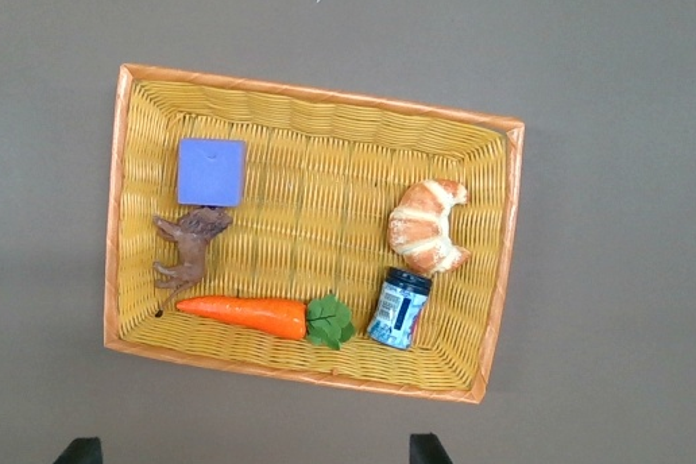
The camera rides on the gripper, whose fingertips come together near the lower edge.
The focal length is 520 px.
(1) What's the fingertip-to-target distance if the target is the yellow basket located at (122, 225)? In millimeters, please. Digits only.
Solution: 392
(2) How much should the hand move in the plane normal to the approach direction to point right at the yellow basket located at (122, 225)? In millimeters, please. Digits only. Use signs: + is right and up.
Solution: [-154, 46]
